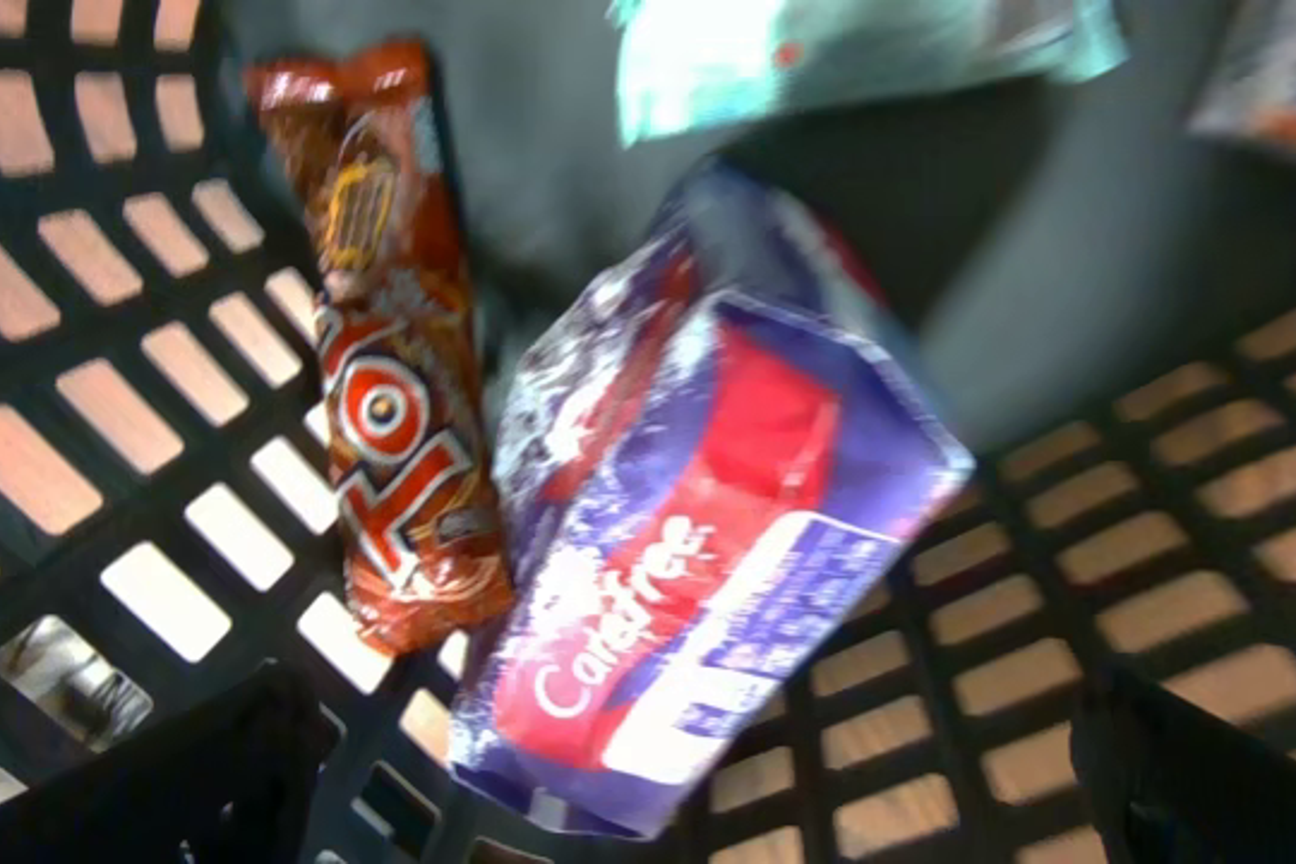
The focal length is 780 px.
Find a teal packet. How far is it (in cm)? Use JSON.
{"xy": [728, 61], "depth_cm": 18.7}
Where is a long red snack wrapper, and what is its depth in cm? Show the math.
Location: (344, 111)
Edge pixels: (323, 360), (471, 331)
Size in the image = sqrt((471 - 323)^2 + (360 - 331)^2) = 151 px
Real size: about 3.9 cm
Distance from the camera = focal length * real size / size in the image = 780 * 3.9 / 151 = 20.1 cm
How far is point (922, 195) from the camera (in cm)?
22.3
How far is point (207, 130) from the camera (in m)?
0.213
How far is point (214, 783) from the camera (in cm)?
7.7
